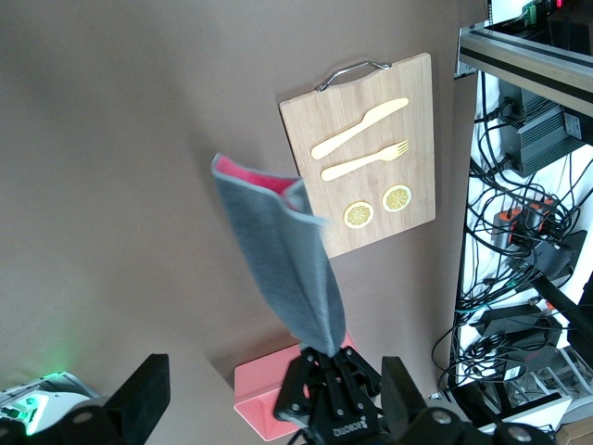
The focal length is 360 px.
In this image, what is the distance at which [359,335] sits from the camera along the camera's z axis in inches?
37.89

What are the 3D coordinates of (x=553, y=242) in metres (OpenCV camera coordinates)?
(0.616, 0.038, 0.862)

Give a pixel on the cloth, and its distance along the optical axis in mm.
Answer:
(283, 255), 304 mm

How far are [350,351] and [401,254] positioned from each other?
47.3cm

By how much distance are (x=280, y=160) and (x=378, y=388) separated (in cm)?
37.8

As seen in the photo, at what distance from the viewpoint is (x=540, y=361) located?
1.26 m

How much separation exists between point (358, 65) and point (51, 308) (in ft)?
2.28

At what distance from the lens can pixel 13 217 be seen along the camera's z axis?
1.802 ft

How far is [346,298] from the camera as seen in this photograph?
2.816 ft

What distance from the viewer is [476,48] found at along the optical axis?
52.1cm

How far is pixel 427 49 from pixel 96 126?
498 millimetres

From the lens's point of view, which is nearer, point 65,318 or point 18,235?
point 18,235

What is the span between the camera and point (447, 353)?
3.757 ft

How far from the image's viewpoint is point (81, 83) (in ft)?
1.52

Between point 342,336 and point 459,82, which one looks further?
point 459,82

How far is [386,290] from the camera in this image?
876mm

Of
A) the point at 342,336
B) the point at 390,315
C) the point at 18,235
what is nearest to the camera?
the point at 342,336

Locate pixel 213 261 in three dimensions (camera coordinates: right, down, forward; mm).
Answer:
(-165, 68, 693)
